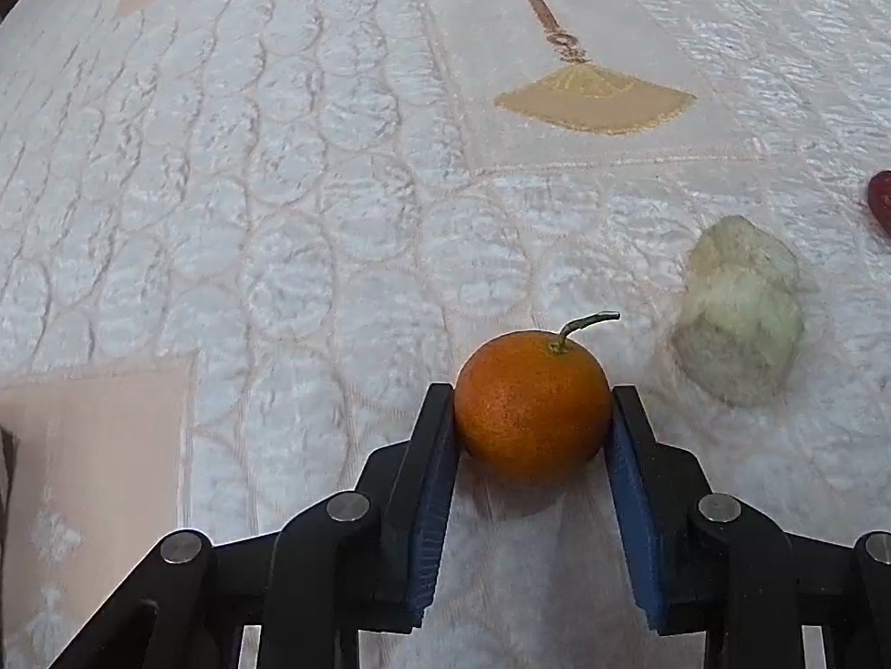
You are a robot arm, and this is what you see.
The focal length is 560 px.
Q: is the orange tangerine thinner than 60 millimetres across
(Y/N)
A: Y.
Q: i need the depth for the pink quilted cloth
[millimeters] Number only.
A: 183
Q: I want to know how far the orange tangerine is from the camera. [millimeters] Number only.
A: 101
